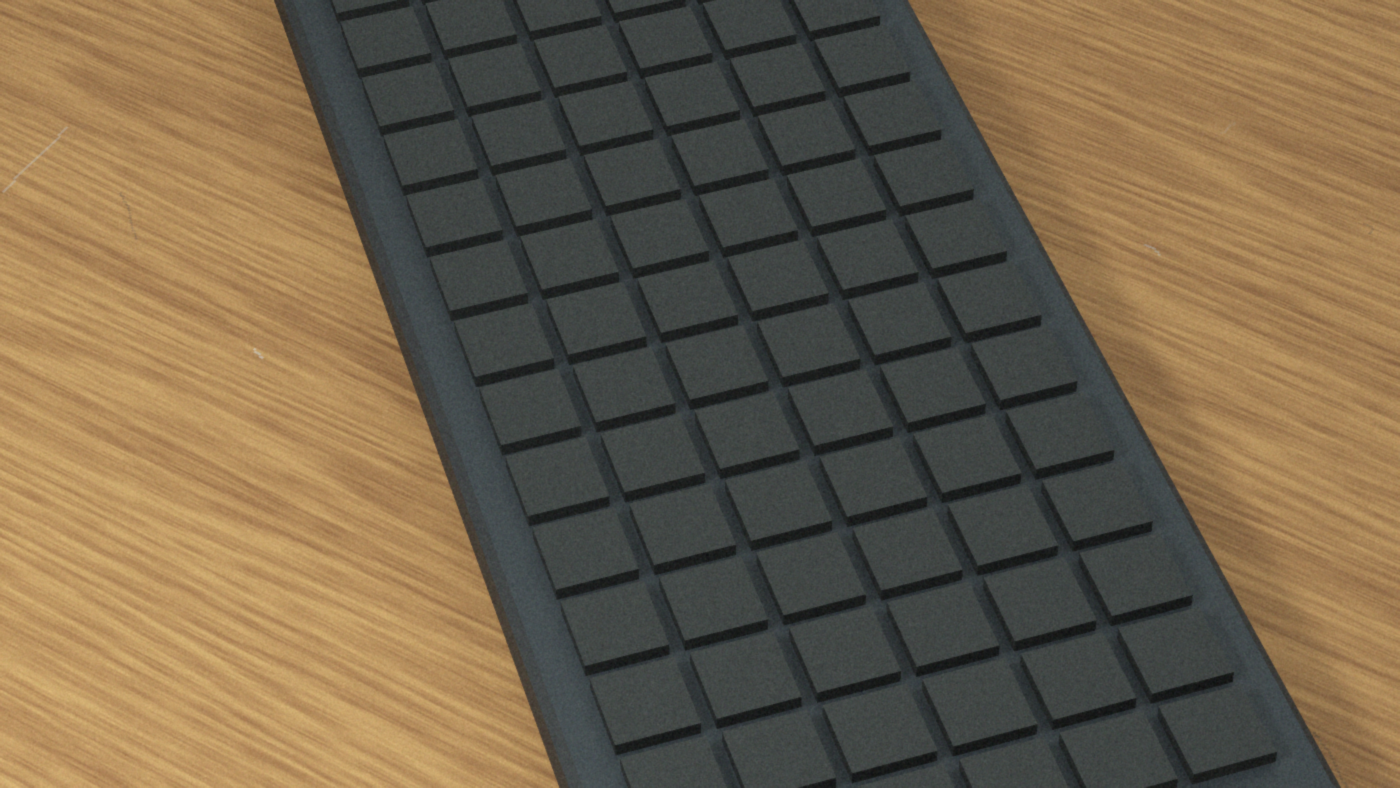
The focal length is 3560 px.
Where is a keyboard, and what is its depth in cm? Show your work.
Position in the image: (776, 407)
Edges: (462, 518), (1071, 298)
Span in the image = sqrt((1071 - 462)**2 + (518 - 298)**2) = 648 px
Physical span ~ 13.1 cm
Distance = focal length * physical span / span in the image = 3560 * 13.1 / 648 = 72.0 cm
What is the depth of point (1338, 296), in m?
0.732
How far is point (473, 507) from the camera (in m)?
0.678
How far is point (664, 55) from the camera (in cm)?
76.0
